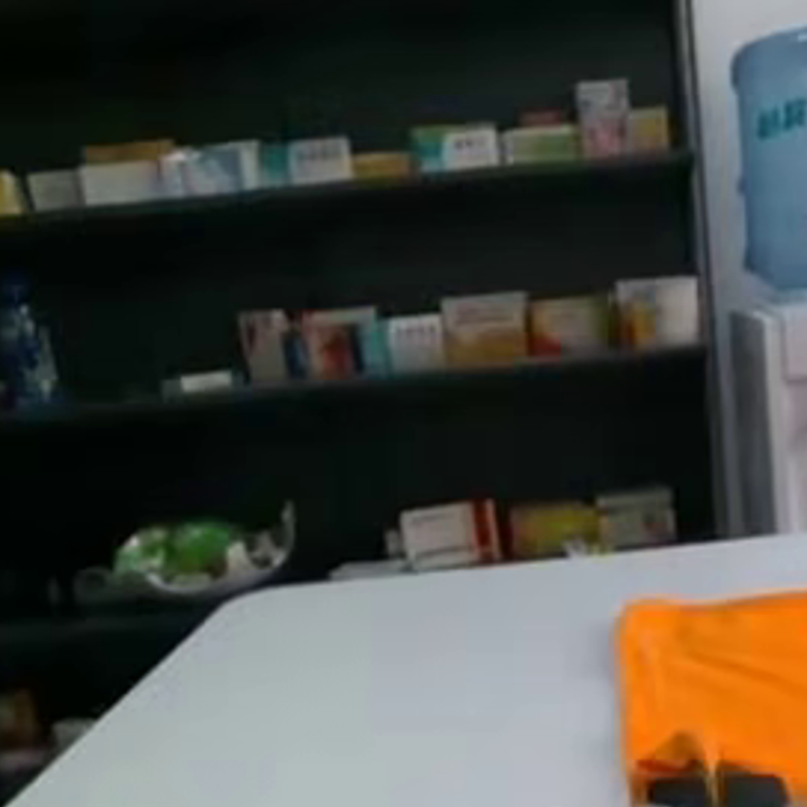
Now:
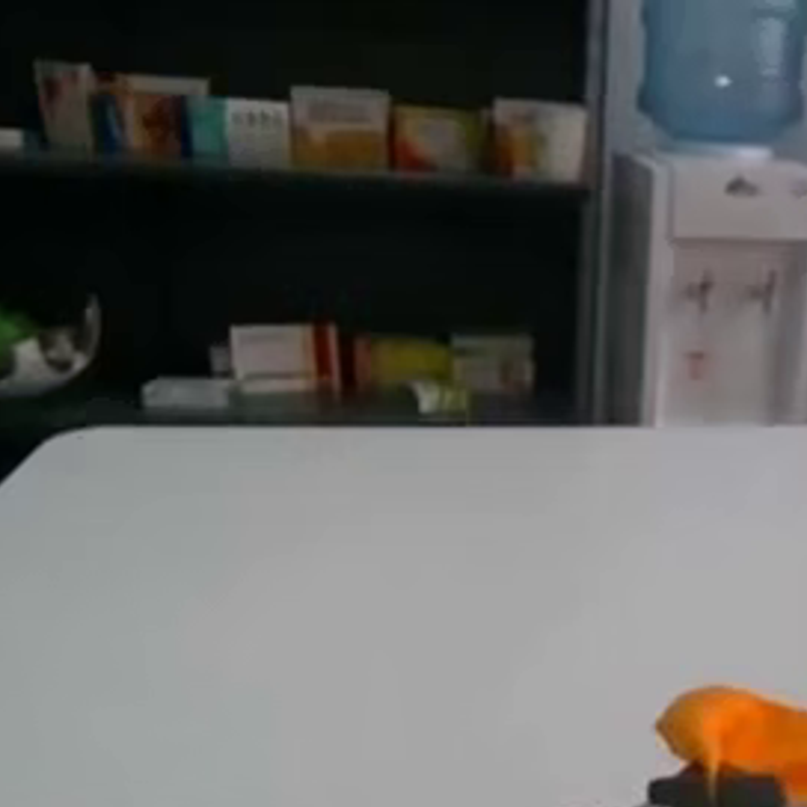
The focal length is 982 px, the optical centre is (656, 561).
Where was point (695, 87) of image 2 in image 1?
[796, 242]
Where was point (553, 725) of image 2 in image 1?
[620, 785]
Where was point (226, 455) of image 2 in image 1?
[370, 601]
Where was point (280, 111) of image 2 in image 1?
[434, 322]
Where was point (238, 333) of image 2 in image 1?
[408, 517]
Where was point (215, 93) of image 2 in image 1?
[381, 316]
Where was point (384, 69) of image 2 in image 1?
[520, 273]
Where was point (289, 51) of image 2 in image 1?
[441, 272]
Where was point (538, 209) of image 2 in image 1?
[664, 371]
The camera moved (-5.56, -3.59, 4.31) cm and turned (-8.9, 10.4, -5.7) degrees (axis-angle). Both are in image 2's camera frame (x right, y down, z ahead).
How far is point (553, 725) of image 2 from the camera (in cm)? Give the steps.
Same point in image 1: (620, 785)
Lens distortion: small
Corrected for the turn = (620, 785) rotated by (8.9, -10.4, 5.7) degrees = (426, 619)
Parallax in x = 426 - 553 = -127 px
Pixels from centre = 426 - 656 = -230 px
Depth = (focal length * move right - pixels from centre * move ahead) / parallax = (982 * (-5.56) - (-230) * 4.31) / (-127) = (-5459.92 - (-991.3)) / (-127) = -4468.62 / (-127) = 35.2 cm
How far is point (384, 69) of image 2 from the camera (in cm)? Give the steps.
Same point in image 1: (520, 273)
Lens distortion: small
Corrected for the turn = (520, 273) rotated by (8.9, -10.4, 5.7) degrees = (358, 58)
Parallax in x = 358 - 384 = -26 px
Pixels from centre = 358 - 656 = -298 px
Depth = (focal length * move right - pixels from centre * move ahead) / parallax = (982 * (-5.56) - (-298) * 4.31) / (-26) = (-5459.92 - (-1284.38)) / (-26) = -4175.54 / (-26) = 160.6 cm
